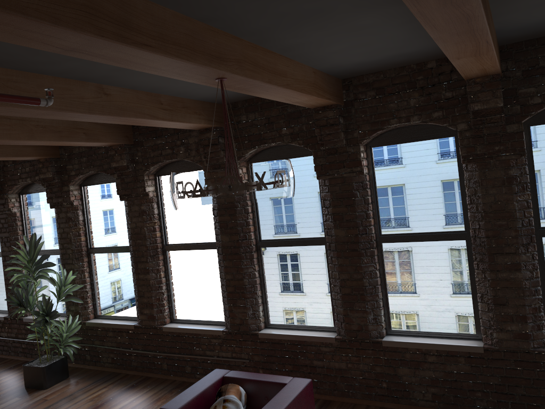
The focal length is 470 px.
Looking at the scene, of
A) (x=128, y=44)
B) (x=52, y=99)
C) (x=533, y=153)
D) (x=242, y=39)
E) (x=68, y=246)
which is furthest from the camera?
(x=68, y=246)

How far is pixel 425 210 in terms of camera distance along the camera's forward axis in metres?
4.75

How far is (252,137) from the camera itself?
17.6 feet

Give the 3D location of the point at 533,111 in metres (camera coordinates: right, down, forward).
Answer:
(2.24, -0.62, 4.05)

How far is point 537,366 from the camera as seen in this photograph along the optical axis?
418cm

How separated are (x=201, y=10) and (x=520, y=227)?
335 centimetres

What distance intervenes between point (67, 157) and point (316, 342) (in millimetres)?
4396

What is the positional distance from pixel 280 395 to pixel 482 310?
6.70 ft

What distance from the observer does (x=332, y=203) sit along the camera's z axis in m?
5.01

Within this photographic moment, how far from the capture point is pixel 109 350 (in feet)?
22.0

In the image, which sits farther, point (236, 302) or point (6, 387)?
point (6, 387)

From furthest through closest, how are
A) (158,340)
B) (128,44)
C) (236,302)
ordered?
1. (158,340)
2. (236,302)
3. (128,44)

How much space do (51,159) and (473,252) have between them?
18.7 ft

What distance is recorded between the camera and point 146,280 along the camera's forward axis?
6304 mm

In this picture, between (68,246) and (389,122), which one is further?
(68,246)

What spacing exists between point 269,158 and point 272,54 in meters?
2.12

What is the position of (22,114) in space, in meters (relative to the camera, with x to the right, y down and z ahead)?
(-1.86, -0.51, 3.51)

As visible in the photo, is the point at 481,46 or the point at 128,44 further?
the point at 481,46

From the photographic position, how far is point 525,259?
13.8 ft

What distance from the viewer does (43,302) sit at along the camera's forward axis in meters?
6.31

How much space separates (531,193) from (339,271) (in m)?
1.99

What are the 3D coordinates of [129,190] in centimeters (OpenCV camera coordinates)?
(-191, 11, 631)

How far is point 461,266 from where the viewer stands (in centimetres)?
460
